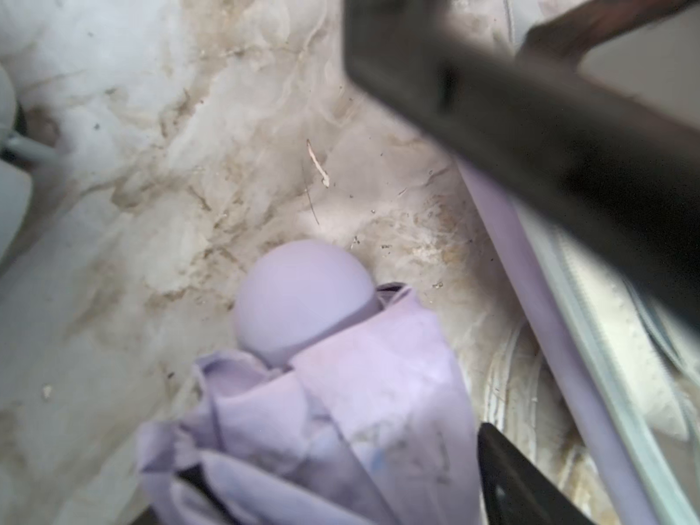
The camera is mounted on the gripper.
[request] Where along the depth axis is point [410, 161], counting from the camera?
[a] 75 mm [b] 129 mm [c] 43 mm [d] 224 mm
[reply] b
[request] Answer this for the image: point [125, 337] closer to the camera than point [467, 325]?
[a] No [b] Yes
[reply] b
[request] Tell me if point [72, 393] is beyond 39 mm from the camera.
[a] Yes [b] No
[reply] a
